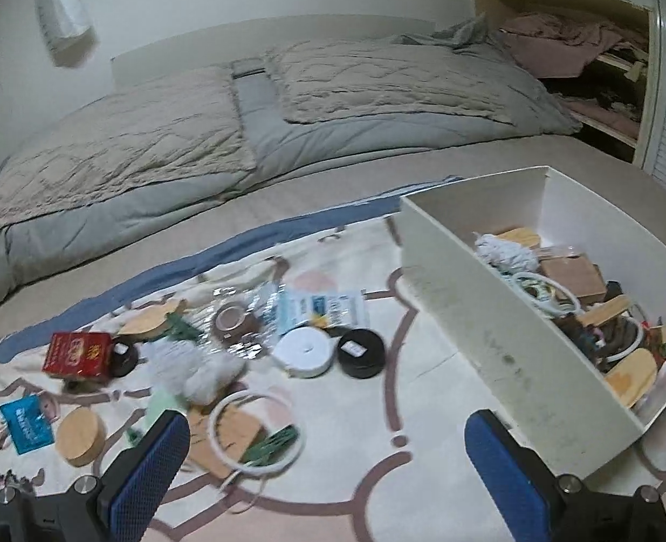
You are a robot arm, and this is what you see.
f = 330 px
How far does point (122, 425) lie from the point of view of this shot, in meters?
approx. 0.263 m
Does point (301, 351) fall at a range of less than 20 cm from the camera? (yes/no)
no
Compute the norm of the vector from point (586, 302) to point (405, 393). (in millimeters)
approx. 240 mm
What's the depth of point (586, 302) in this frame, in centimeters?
approx. 29.6 cm
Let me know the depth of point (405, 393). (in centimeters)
approx. 27.9 cm
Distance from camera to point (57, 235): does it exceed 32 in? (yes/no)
no
